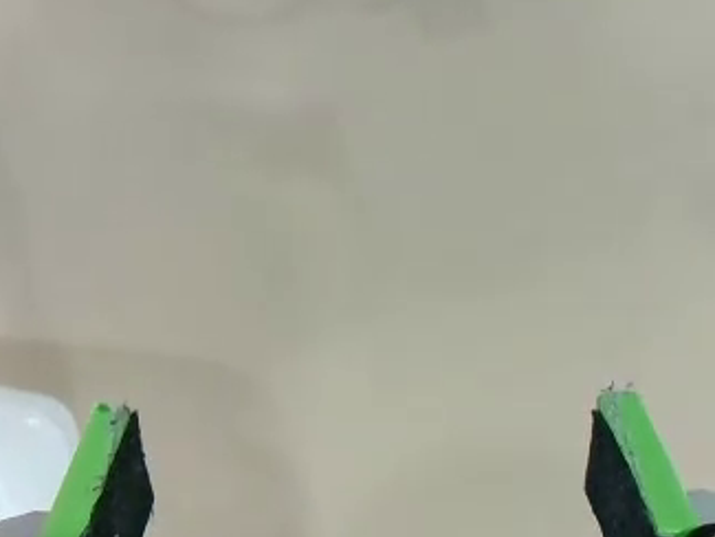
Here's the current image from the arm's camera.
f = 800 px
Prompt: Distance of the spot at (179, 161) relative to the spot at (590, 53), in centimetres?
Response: 19.1 cm

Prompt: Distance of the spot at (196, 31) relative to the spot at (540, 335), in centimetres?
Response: 20.9 cm

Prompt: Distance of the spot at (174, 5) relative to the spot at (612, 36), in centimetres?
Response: 19.5 cm

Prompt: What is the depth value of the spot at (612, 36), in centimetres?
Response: 32.5 cm

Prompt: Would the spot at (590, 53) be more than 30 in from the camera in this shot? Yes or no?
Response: no

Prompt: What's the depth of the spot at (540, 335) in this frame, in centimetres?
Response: 36.5 cm

